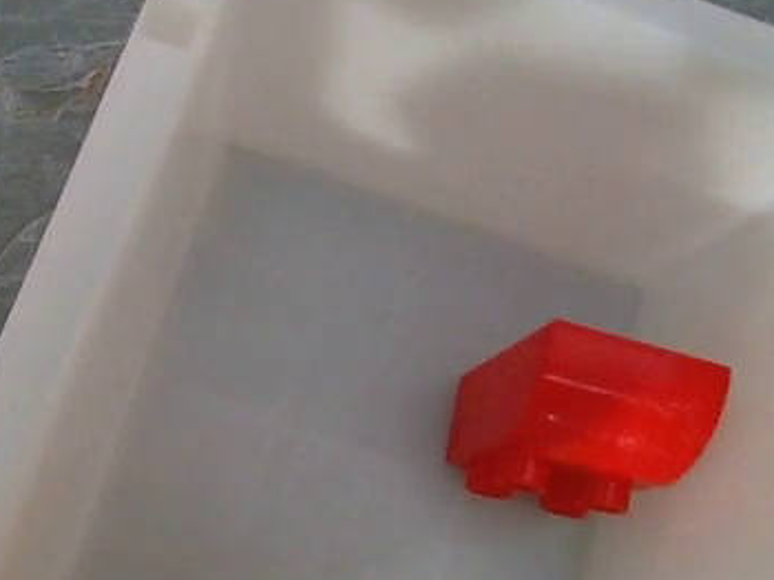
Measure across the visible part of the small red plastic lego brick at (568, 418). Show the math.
Actual size ≈ 4.7 cm
Opposite edges: (458, 391), (700, 452)
Size in pixels = √((700 - 458)² + (452 - 391)²) = 250 px
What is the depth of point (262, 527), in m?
0.174
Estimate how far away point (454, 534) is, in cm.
17.8
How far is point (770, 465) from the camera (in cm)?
13.1
